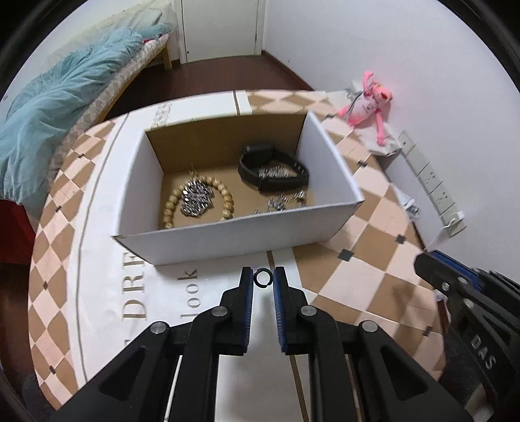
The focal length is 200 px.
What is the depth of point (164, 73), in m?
1.46
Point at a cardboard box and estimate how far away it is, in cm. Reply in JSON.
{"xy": [210, 144], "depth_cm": 20.0}
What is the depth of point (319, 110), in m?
0.32
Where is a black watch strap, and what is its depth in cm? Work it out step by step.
Pixel: (257, 155)
Edge pixels: (242, 153), (299, 188)
Size in pixels = √((299 − 242)² + (188 − 153)²) = 67 px
Real size ≈ 7.3 cm
Distance from the camera = focal length × real size ÷ size in pixels = 200 × 7.3 ÷ 67 = 21.8 cm
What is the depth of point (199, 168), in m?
0.23
